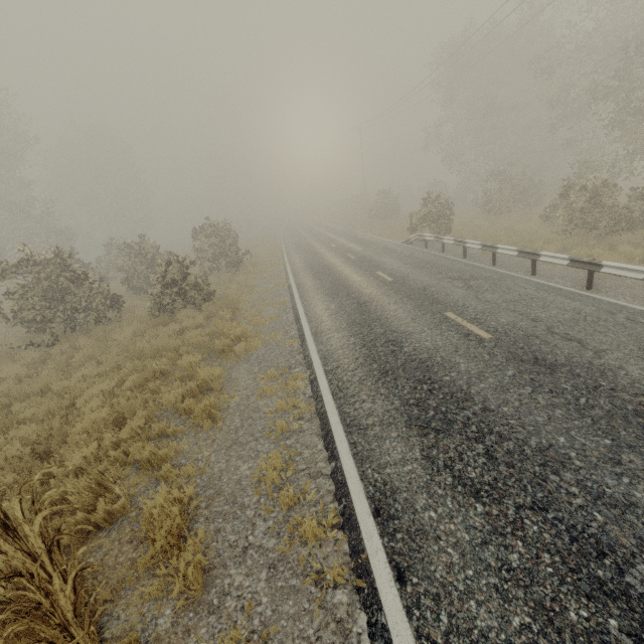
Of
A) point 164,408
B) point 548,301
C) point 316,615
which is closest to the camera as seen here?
point 316,615

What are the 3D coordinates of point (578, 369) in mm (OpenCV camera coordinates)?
(4203, 785, 5285)

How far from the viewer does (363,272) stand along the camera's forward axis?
1425 centimetres

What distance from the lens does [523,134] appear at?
102 feet

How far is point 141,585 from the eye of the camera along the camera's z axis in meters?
3.54

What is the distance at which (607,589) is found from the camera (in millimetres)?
2625

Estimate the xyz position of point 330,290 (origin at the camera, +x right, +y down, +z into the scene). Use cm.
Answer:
(33, -124, 1259)

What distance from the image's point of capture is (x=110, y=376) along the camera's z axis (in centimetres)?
882

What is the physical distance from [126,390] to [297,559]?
19.6 feet

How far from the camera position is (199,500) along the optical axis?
4.12m

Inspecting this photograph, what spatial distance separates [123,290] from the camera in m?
20.8

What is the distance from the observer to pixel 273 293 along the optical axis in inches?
576

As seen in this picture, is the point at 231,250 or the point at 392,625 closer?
the point at 392,625

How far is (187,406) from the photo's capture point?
650cm

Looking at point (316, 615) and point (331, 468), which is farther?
point (331, 468)

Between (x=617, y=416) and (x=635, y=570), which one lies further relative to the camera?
(x=617, y=416)

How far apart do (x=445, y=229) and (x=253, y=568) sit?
19142 millimetres

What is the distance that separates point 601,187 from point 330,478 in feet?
52.7

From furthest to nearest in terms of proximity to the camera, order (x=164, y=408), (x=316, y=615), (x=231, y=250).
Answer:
(x=231, y=250), (x=164, y=408), (x=316, y=615)

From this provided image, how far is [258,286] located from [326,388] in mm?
11260

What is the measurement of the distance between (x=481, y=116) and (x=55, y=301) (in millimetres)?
32310

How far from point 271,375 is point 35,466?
4.31 metres
